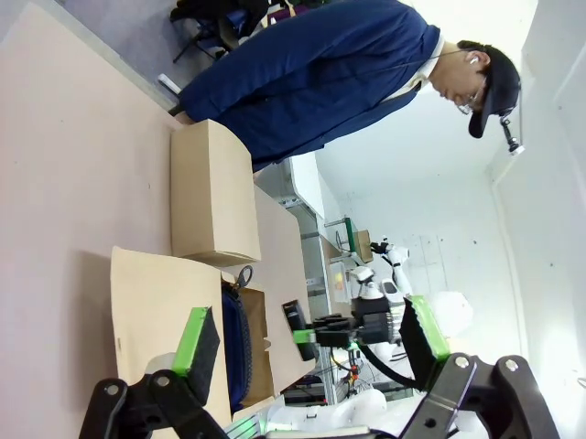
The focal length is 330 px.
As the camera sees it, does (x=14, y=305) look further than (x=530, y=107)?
No

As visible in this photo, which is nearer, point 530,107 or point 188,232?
point 188,232

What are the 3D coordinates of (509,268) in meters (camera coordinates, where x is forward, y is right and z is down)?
(3.180, 2.449, 0.499)

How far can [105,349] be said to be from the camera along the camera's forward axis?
0.350 meters

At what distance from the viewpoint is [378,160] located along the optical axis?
3.491m

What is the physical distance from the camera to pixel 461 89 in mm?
701

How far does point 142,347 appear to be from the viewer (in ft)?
1.087

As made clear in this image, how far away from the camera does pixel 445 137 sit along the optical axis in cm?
315.4

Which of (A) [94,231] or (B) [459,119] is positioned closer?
(A) [94,231]

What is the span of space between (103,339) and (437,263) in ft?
11.917

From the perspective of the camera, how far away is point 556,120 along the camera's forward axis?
85.21 inches

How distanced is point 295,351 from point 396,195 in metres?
3.212

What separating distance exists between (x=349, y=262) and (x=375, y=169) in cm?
150.1

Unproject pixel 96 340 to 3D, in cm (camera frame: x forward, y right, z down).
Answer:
(33.9, -24.0, 14.2)

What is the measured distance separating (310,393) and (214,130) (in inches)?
90.33

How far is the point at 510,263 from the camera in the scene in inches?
125.34

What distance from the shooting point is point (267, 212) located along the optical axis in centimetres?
102.8

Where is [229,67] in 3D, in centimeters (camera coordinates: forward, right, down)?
(67.1, -14.1, -34.9)

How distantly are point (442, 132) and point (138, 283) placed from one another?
3.366 metres

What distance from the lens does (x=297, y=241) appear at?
1.257m

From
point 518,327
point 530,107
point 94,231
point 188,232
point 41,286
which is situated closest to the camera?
point 41,286

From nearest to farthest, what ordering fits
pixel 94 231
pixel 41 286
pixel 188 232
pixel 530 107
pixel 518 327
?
pixel 41 286, pixel 94 231, pixel 188 232, pixel 530 107, pixel 518 327

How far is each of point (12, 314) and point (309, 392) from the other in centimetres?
244.1
